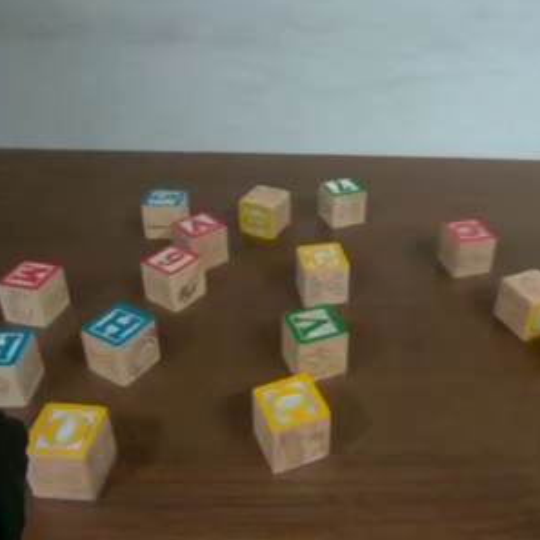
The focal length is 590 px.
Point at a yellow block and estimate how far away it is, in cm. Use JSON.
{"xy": [288, 399], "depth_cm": 29.2}
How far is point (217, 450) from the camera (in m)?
0.300
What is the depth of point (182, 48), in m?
0.585
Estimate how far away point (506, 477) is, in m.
0.289
